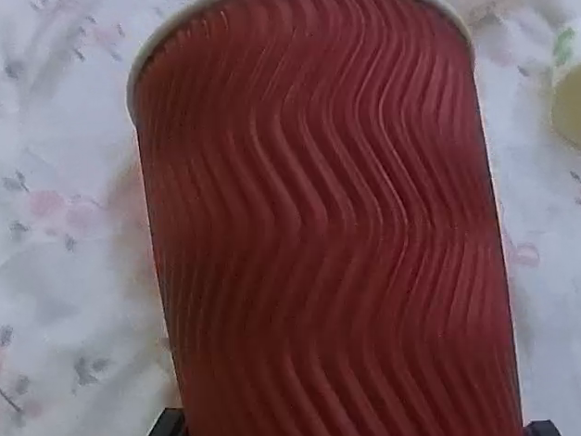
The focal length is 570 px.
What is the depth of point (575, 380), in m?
0.270
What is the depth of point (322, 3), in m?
0.094
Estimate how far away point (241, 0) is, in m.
0.094
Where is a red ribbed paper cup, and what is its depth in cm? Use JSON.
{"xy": [336, 315], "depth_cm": 8.7}
